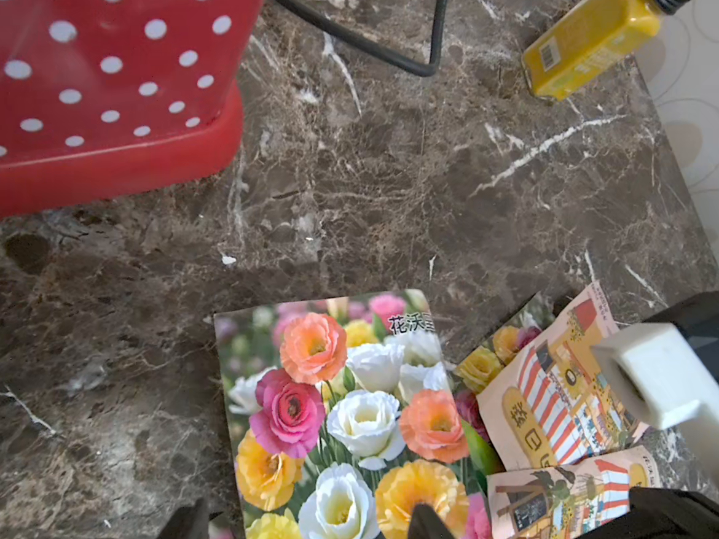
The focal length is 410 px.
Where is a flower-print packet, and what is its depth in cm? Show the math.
Position in the image: (341, 412)
Edges: (239, 492), (470, 460)
Size in the image = √((470 − 239)² + (492 − 460)²) = 233 px
True size ≈ 10.3 cm
Depth = focal length × true size / size in the image = 410 × 10.3 / 233 = 18.1 cm
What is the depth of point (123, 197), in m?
0.195
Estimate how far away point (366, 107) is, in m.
0.278
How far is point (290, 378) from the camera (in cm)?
17.8
